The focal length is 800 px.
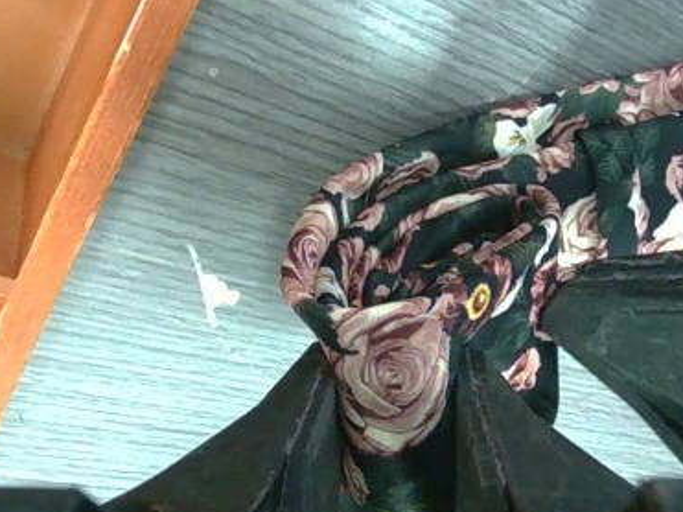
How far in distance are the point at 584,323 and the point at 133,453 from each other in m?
0.121

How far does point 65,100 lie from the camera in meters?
0.142

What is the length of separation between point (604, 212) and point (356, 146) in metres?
0.061

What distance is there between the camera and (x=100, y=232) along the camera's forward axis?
175mm

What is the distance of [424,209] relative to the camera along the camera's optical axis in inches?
6.32

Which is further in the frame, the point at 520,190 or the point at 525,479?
the point at 520,190

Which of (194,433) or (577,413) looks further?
(577,413)

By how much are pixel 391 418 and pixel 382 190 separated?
5.6 centimetres

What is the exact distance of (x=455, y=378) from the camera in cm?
12.8

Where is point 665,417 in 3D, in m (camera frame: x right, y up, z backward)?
(0.064, -0.032, -0.152)

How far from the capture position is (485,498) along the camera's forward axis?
85 mm

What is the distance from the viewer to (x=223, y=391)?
0.206 metres

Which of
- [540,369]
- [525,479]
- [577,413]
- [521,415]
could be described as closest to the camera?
[525,479]

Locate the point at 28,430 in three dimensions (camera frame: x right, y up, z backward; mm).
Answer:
(-74, -42, -195)

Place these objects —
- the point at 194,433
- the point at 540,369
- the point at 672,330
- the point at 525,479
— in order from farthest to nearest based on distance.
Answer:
the point at 194,433
the point at 540,369
the point at 672,330
the point at 525,479

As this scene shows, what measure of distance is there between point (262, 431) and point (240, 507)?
0.025m

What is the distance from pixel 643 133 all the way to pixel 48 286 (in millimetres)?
138

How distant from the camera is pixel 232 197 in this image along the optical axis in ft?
0.588

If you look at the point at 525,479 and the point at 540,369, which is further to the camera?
the point at 540,369

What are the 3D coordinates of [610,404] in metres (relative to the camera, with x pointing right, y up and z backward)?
(0.089, -0.049, -0.255)

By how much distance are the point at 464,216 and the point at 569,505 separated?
0.318 ft

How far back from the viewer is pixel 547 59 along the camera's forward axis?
0.184 meters

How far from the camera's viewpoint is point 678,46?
192mm
